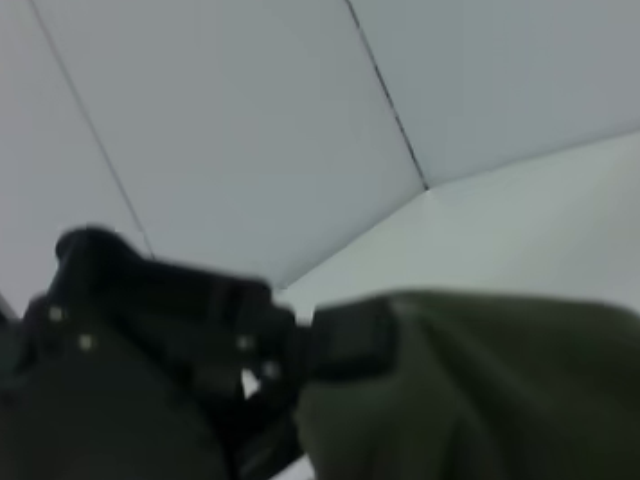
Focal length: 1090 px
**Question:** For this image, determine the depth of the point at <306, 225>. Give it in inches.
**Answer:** 48

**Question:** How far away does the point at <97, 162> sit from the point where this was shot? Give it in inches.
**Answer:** 42

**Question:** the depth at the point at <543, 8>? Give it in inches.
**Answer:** 45

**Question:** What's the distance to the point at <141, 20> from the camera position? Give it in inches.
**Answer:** 44

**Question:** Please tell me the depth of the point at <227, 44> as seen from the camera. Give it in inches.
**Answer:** 46

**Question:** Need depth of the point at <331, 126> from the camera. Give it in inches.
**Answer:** 50

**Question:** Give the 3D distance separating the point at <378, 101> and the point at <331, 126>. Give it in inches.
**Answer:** 3

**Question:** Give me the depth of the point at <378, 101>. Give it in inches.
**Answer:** 52

